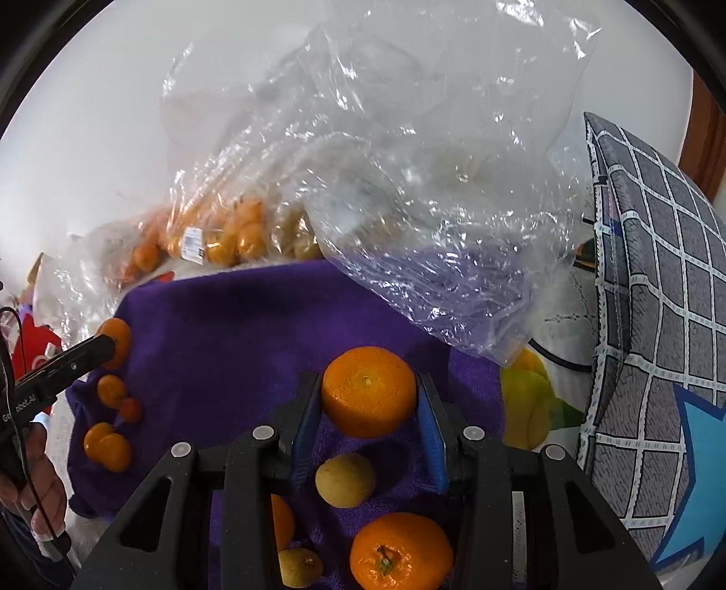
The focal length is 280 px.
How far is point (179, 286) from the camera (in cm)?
19.8
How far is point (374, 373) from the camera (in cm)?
10.6
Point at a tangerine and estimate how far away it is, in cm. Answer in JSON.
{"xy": [369, 391], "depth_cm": 10.2}
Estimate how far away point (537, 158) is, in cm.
9.6
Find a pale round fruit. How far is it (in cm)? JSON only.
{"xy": [346, 480], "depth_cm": 10.3}
